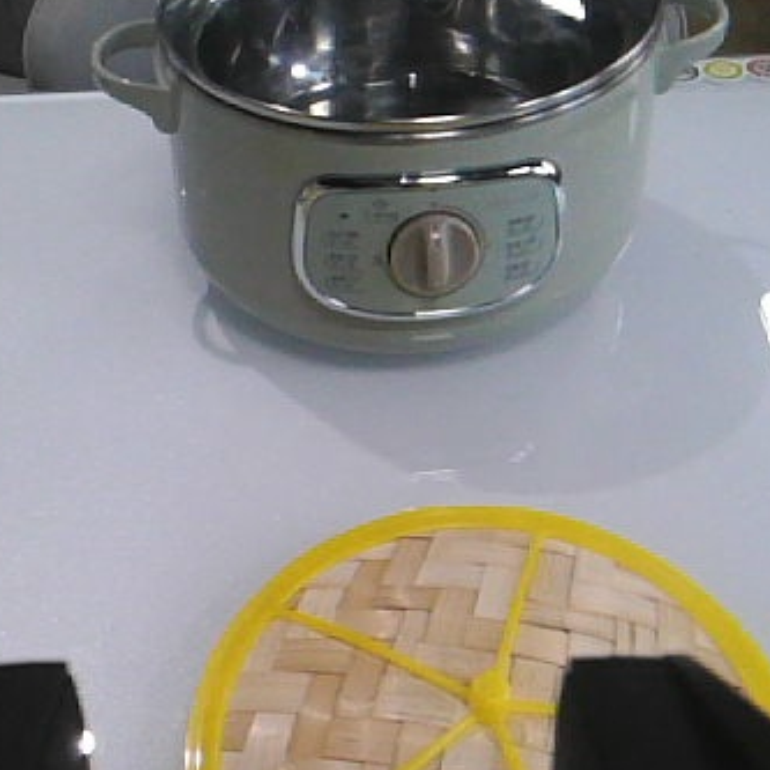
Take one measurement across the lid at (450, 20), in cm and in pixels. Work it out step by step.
Physical size ≈ 23.2 cm
Edges: (158, 20), (657, 20)
Apparent size = 657 − 158 = 499 px
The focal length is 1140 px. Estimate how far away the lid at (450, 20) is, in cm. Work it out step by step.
Distance = focal length × physical size ÷ apparent size = 1140 × 23.2 ÷ 499 = 53.0 cm
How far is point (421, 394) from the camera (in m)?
0.57
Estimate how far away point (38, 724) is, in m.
0.10
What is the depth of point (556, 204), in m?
0.51
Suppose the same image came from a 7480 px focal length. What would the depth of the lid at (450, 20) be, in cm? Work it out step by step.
Distance = focal length × physical size ÷ apparent size = 7480 × 23.2 ÷ 499 = 347.8 cm
